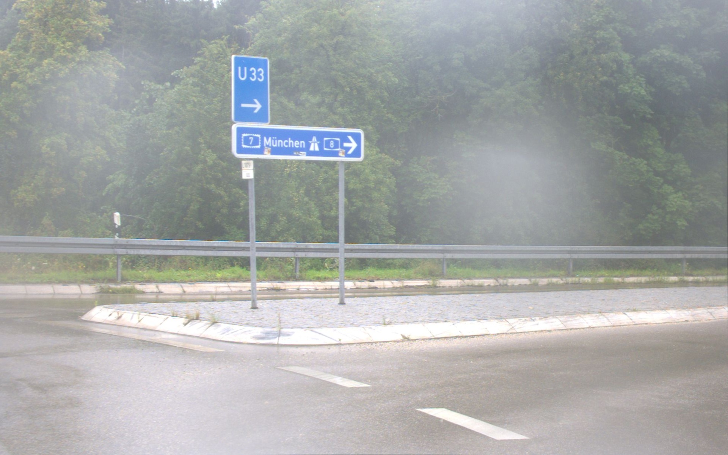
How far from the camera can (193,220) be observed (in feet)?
58.2

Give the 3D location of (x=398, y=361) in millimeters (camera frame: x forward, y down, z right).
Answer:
(18338, 1949, 522)

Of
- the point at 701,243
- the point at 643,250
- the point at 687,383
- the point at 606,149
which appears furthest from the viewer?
the point at 701,243

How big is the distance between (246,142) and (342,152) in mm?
1563

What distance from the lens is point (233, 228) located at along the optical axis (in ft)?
58.3

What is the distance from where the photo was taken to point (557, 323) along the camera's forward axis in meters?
17.5

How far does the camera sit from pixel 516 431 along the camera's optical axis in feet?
31.3

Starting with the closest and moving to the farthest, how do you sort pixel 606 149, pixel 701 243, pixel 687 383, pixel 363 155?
pixel 687 383 < pixel 363 155 < pixel 606 149 < pixel 701 243

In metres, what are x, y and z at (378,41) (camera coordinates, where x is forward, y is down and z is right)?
(18.14, -2.51, 0.24)

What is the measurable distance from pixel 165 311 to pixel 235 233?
4.60 ft

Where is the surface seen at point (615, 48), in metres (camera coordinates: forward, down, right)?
(37.38, -4.98, 7.31)

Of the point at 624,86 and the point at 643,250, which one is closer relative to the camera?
the point at 643,250

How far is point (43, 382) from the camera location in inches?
399

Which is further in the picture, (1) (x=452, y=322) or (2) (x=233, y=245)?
(2) (x=233, y=245)

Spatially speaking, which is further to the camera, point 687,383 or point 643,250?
point 643,250

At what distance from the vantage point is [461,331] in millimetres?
16331

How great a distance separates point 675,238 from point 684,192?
4.70ft

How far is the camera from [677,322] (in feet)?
62.4

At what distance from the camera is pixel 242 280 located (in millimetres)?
17653

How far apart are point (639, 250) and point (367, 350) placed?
53.5 ft

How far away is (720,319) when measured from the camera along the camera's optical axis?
777 inches

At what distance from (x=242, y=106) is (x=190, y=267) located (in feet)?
7.49

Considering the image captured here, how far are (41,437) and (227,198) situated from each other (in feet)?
26.6
